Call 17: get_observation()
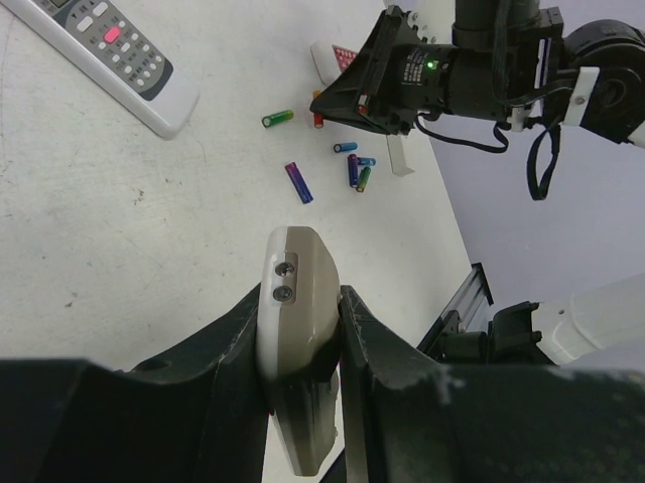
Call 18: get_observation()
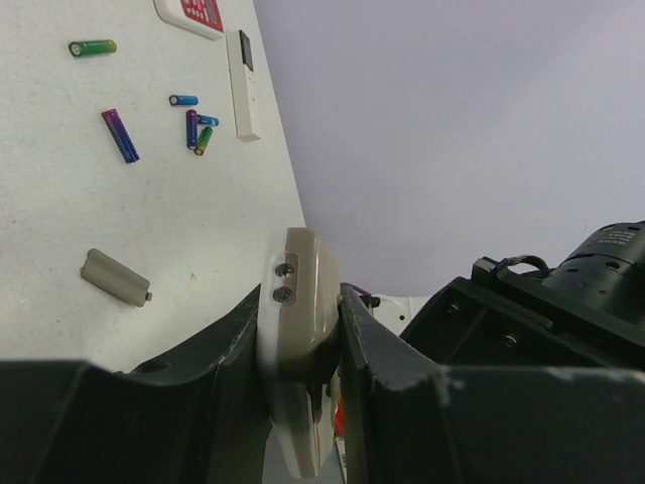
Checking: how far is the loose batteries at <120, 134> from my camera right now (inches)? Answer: 12.4 inches
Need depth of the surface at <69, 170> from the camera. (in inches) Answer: 10.7 inches
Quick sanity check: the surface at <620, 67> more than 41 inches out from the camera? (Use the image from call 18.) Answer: Nope
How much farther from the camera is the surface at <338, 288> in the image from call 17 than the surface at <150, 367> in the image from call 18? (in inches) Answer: 1.8 inches
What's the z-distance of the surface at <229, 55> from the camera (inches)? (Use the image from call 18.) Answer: 21.5 inches
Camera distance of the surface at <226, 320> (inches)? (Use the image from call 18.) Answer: 4.1 inches
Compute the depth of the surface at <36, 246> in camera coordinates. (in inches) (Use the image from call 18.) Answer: 9.5 inches
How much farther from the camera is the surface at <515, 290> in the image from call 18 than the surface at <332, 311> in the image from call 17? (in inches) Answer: 3.2 inches
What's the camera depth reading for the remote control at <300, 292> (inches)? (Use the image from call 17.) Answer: 4.1 inches
